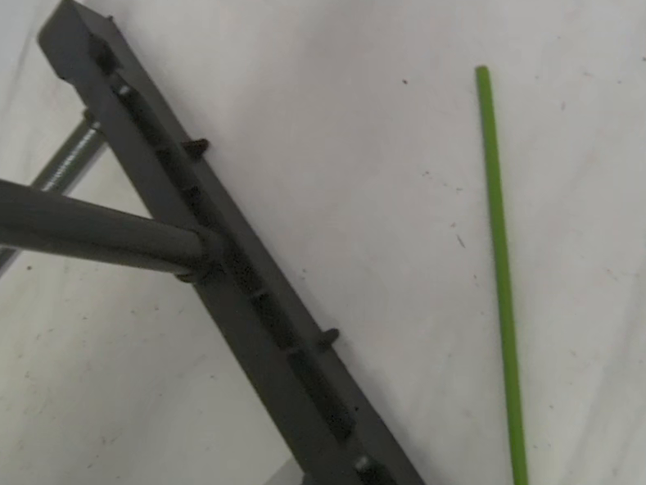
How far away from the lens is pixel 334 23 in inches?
9.35

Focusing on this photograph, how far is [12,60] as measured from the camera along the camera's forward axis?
34.3 cm

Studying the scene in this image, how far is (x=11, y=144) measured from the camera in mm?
329

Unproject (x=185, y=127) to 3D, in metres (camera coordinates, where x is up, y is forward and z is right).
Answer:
(0.050, 0.267, -0.062)

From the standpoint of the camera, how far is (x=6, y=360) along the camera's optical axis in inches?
11.83

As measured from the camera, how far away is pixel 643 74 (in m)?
0.173

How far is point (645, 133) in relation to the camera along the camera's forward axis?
0.170 m

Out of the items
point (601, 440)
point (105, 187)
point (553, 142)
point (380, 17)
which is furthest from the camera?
point (105, 187)

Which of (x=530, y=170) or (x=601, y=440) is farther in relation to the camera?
(x=530, y=170)

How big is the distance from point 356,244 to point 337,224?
0.012m

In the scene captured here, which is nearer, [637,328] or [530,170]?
[637,328]

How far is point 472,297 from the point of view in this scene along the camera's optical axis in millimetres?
188

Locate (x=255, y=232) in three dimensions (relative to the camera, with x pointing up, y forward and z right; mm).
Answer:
(4, 238, -27)

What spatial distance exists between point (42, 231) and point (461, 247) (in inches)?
5.11

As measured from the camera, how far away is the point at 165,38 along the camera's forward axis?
28.4 centimetres

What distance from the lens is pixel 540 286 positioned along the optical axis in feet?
0.583

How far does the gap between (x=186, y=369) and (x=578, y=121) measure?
0.182 meters

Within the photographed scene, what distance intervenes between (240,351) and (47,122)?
19.0 centimetres

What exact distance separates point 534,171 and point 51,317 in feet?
0.780

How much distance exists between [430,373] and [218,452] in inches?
3.75

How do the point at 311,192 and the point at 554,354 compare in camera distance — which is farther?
the point at 311,192

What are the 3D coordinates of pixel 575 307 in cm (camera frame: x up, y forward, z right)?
(-2.0, 17.1, 8.4)

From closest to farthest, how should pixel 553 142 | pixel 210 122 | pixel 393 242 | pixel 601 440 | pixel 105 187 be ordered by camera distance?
1. pixel 601 440
2. pixel 553 142
3. pixel 393 242
4. pixel 210 122
5. pixel 105 187
